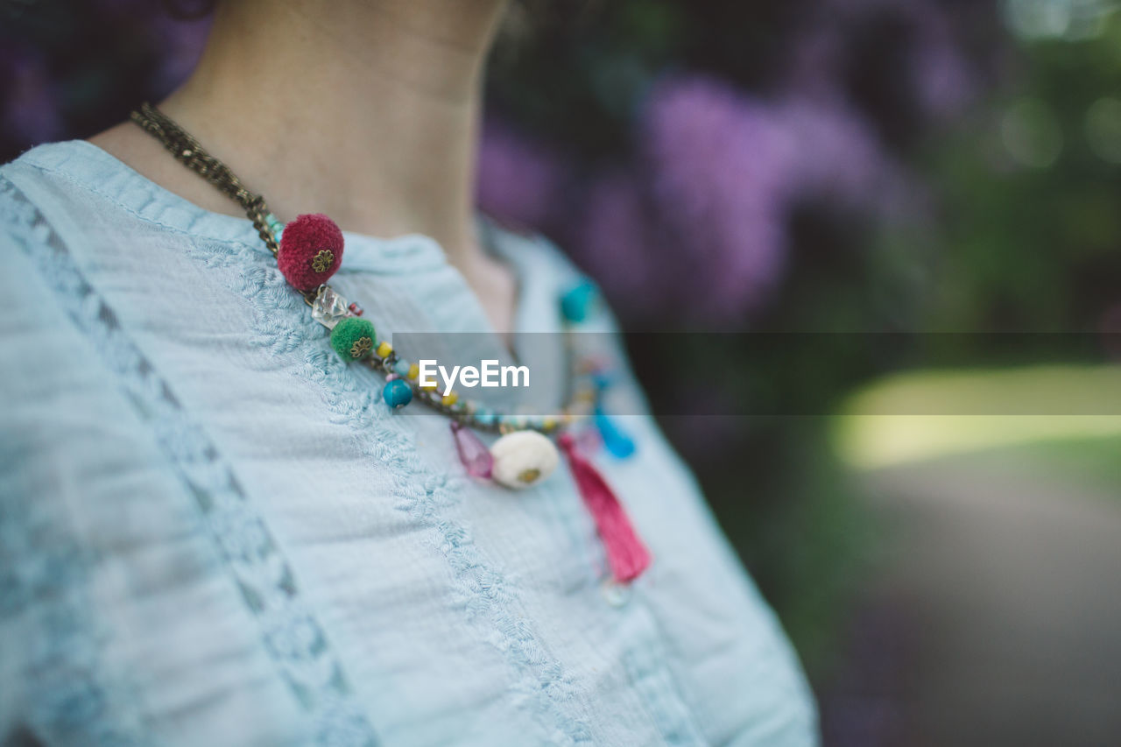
Query: quick q: the pink tassel seen at (608, 516) under 200 millimeters from the cam?
Result: no
Query: Please verify whether the lens is less than 300 millimeters from the spot at pixel (64, 374).
Result: yes
Query: What distance separates the pink tassel seen at (608, 516) from the spot at pixel (262, 313)? In millimetres, please.
Result: ~128 millimeters
Query: Between the white felt bead seen at (523, 459) and the necklace seen at (360, 344), what's the distance? In millimetres, please.
Result: ~59 millimeters
Query: What's the distance to the necklace seen at (360, 344) from the camera position? In millimetres, please.
Result: ~236 millimeters
Query: From where this photo was taken, how far away is the brass chain seen at (268, 236)? In millimetres, please.
Result: ~238 millimeters
Query: What's the spatial distance between the red pom pom bead seen at (309, 251) and the brass chain seen at (268, 236)? In millimetres, please.
Result: ~16 millimeters
Query: Need depth of the white felt bead seen at (523, 459) from the camera. In millimetres, please.
Result: ~253 millimeters
